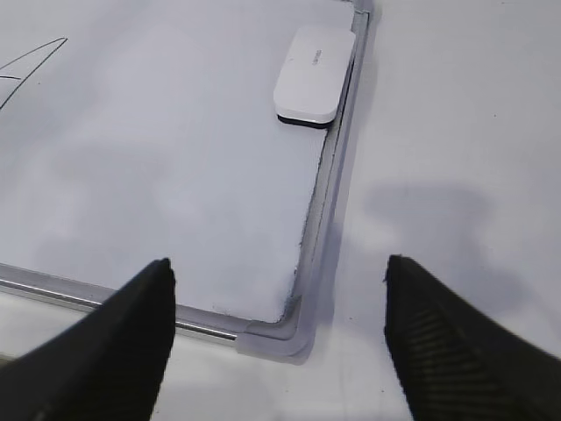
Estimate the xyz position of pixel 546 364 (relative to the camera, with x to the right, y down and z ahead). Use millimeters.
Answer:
(43, 28, 70)

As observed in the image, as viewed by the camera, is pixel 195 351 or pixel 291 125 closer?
pixel 195 351

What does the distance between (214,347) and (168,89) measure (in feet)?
0.89

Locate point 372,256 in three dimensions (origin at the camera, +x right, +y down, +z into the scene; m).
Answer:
(0.072, 0.050, 0.345)

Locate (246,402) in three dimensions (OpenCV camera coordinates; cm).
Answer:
(-2.3, 13.6, 28.3)

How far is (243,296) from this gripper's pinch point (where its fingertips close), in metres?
0.20

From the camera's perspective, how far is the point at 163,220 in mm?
353

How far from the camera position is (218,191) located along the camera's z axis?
370 mm

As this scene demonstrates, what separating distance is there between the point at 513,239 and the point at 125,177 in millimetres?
330

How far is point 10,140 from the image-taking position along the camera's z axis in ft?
1.33

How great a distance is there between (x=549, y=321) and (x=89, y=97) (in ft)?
1.48

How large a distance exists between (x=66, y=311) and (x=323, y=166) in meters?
0.23

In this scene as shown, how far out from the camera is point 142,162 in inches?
15.27

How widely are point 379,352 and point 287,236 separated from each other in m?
0.11

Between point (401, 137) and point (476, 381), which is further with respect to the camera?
point (401, 137)

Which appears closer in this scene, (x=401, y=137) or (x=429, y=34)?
(x=401, y=137)

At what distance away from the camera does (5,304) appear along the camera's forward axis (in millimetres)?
315

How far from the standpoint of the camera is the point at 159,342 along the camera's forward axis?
0.356 feet

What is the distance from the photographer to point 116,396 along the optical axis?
8.3 centimetres

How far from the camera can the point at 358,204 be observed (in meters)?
0.37

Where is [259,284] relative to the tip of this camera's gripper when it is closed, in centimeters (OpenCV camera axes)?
(-1.6, 4.1, 19.6)

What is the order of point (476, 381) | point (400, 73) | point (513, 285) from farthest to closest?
point (400, 73) > point (513, 285) > point (476, 381)

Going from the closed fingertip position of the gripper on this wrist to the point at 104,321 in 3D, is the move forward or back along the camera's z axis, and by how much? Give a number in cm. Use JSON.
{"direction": "back", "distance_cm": 3.6}

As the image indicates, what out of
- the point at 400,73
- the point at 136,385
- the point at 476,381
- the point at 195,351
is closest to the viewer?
the point at 476,381

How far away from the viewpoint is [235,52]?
484 millimetres

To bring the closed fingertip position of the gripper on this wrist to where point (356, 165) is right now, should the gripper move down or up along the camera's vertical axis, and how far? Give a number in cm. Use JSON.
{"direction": "up", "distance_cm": 5.3}

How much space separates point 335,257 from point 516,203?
0.17 m
